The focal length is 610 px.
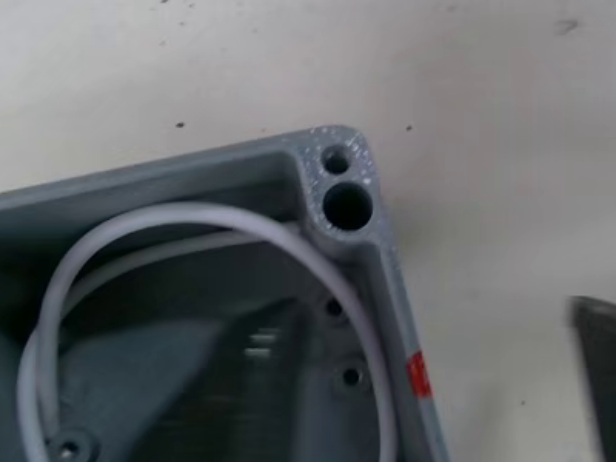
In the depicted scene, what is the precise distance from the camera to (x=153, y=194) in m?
0.091

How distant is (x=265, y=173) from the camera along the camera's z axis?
90 mm

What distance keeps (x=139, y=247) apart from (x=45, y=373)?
2.6 centimetres

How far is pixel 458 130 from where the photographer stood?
0.126 m

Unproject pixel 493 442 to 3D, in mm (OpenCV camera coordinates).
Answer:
(35, 40, 110)

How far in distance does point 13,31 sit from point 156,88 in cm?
3.1

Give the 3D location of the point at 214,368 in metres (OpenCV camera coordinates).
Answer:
(-0.012, 0.018, 0.079)

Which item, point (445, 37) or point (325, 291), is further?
point (445, 37)

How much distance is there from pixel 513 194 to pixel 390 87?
0.034m

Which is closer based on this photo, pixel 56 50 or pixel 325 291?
pixel 325 291

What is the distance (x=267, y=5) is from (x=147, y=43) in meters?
0.026

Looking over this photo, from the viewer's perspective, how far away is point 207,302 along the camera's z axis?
113 mm

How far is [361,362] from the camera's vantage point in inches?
4.16

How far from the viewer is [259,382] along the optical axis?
0.074m

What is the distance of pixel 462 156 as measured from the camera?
4.90 inches

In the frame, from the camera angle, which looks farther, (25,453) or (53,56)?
(53,56)

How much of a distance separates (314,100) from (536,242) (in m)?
0.054

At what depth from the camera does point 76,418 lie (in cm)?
11.0

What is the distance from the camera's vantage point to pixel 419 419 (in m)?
0.085

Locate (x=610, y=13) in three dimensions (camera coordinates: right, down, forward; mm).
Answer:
(68, -49, 131)

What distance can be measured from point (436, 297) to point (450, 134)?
3.4cm
